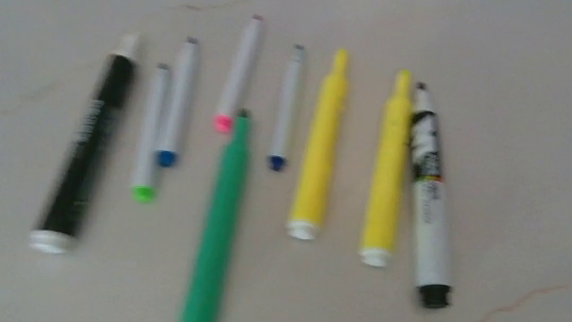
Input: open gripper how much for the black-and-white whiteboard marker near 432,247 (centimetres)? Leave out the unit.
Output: 1.5
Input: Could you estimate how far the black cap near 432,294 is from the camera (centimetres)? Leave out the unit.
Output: 19.4
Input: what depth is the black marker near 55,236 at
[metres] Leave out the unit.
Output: 0.191
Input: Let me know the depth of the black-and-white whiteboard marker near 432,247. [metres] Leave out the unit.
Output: 0.203
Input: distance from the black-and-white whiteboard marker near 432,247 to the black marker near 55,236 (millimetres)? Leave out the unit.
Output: 177
